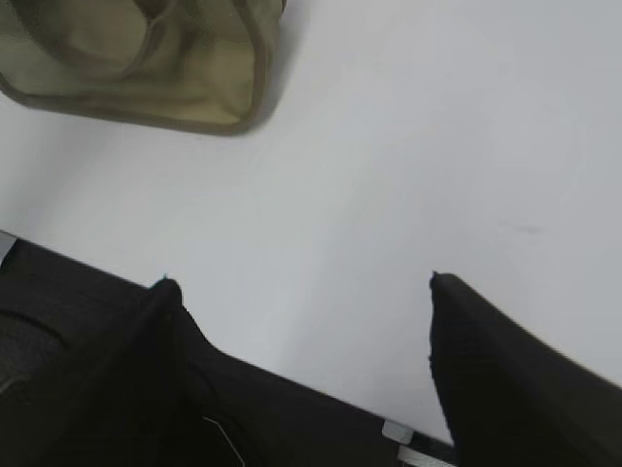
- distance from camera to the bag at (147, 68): 0.391m
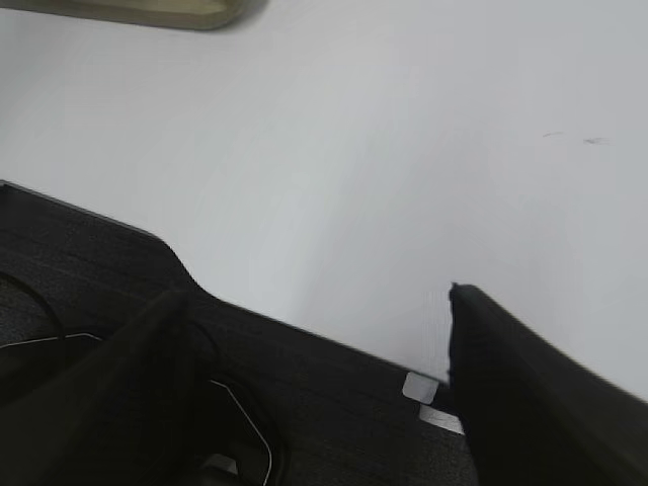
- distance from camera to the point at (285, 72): 0.348m
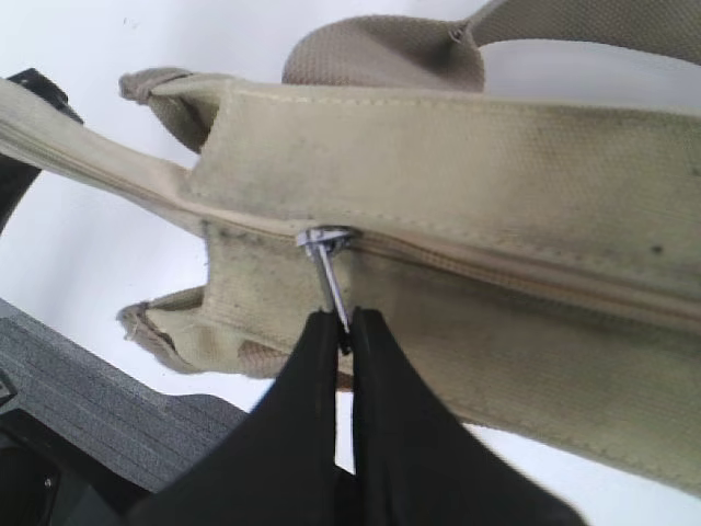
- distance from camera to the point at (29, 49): 0.454m
